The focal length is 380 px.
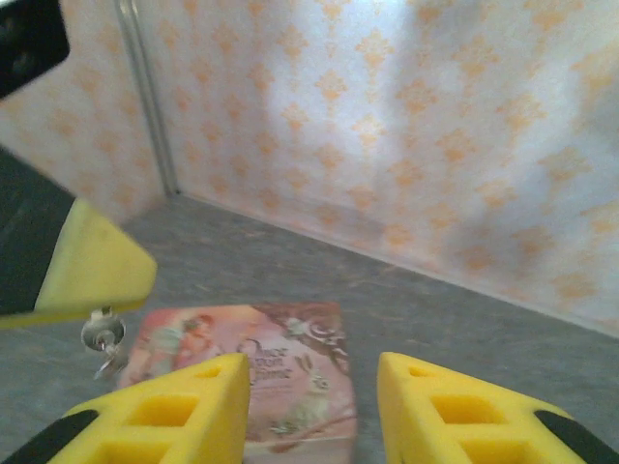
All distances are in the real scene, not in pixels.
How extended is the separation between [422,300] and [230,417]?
574 millimetres

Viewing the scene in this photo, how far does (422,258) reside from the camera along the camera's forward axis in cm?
69.4

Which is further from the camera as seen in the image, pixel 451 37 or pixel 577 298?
pixel 577 298

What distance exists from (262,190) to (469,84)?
0.454 m

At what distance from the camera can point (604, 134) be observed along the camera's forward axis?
47.2 centimetres

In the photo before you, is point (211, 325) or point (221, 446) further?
point (211, 325)

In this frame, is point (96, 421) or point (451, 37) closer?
point (96, 421)

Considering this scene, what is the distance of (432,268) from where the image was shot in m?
0.693

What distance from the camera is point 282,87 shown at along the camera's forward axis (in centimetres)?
67.0

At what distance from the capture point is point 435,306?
1.961ft

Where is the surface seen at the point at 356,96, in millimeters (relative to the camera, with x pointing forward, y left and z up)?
(610, -70, 215)

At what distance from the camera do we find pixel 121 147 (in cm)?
81.2

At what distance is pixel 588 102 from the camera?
465 millimetres

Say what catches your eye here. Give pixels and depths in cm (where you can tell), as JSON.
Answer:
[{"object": "key", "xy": [103, 340]}, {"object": "pink box", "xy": [280, 358], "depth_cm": 42.1}]

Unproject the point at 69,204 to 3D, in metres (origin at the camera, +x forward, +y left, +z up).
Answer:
(0.118, 0.077, 0.008)

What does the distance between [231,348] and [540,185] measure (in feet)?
1.558

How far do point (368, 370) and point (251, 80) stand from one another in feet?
1.753

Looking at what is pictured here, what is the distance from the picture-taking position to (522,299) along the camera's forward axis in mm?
626
